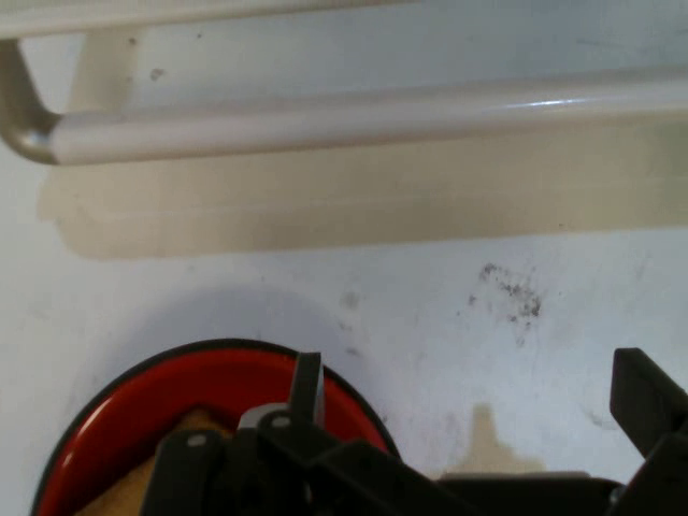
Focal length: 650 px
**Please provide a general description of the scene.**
A black gripper is positioned above a pale, marked surface, with one part of it over a rounded container holding a brown item. Light-coloured bars run across the upper part of the view and cast shadows on the surface.

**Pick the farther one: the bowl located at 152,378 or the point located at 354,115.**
The bowl.

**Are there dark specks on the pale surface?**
Yes, dark specks are visible on the pale surface.

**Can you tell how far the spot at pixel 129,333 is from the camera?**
~33.3 centimeters.

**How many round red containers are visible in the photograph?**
There is one round red container visible.

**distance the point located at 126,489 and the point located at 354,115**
~17.3 centimeters.

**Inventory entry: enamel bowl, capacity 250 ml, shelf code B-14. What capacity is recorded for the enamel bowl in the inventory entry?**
250 ml

